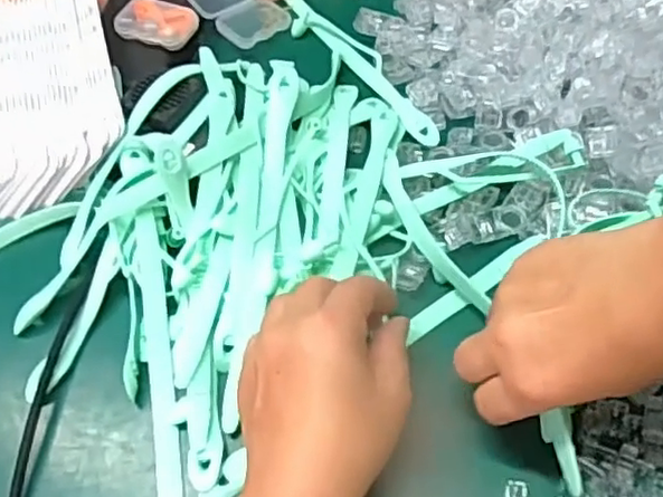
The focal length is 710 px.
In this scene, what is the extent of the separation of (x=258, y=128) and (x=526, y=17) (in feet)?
0.69

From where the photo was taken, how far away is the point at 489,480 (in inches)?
13.93

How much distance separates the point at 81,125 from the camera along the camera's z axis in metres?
0.45

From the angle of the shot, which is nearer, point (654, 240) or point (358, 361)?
point (654, 240)

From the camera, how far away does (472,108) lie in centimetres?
47.9

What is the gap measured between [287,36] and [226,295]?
0.24 meters

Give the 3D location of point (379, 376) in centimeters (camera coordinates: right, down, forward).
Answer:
(2.2, 5.8, 32.1)

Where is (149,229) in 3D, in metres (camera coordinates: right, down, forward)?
(-0.106, -0.012, 0.424)

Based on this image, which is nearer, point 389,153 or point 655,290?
point 655,290

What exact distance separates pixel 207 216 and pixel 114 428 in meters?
0.13

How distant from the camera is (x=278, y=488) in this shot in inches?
11.54

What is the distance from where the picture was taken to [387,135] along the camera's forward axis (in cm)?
47.0

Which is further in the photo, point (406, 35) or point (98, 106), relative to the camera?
point (406, 35)

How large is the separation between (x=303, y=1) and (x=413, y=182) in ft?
0.72

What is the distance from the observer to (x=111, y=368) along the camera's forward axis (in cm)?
40.8

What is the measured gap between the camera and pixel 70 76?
1.537 ft

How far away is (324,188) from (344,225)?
0.116ft

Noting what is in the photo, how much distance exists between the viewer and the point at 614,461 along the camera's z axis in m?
0.34

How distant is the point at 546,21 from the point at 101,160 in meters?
0.32

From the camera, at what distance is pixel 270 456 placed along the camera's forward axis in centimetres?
30.4

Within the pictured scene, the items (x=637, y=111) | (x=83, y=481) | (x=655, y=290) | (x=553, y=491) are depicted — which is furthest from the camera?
(x=637, y=111)

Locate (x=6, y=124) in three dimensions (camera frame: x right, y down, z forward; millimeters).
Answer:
(-204, -79, 458)

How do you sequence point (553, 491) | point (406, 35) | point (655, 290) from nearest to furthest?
1. point (655, 290)
2. point (553, 491)
3. point (406, 35)
